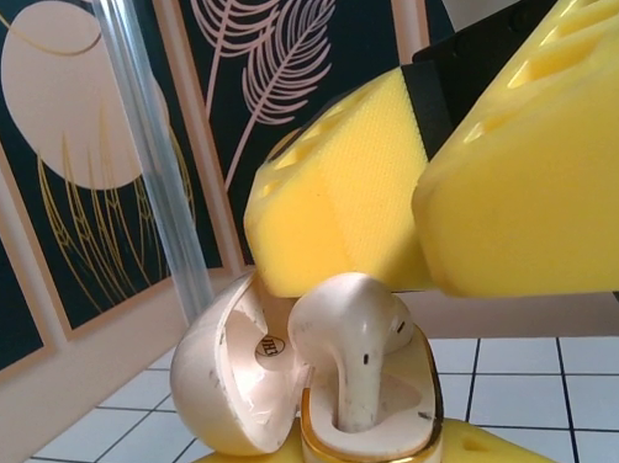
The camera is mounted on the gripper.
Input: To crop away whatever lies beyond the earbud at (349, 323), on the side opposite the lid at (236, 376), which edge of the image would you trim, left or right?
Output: Right
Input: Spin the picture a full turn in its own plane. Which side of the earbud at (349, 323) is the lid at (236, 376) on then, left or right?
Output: Left
